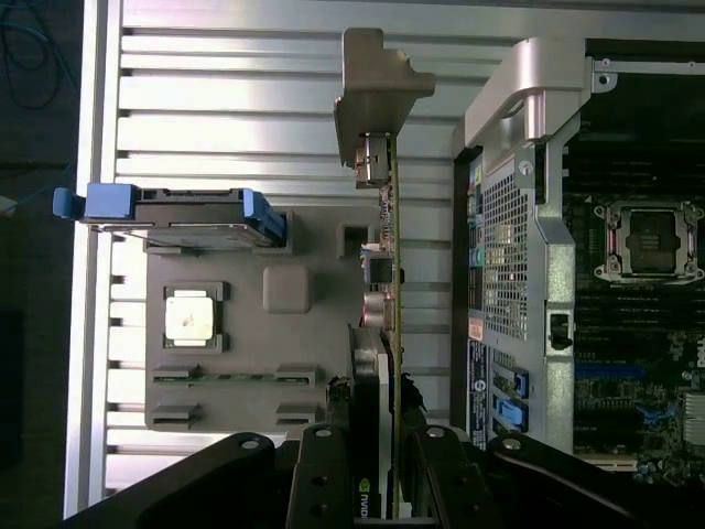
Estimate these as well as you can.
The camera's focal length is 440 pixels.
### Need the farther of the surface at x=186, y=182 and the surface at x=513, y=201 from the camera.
The surface at x=186, y=182

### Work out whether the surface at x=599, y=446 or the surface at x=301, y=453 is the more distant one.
The surface at x=599, y=446

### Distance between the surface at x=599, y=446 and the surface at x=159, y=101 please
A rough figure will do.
~20 in

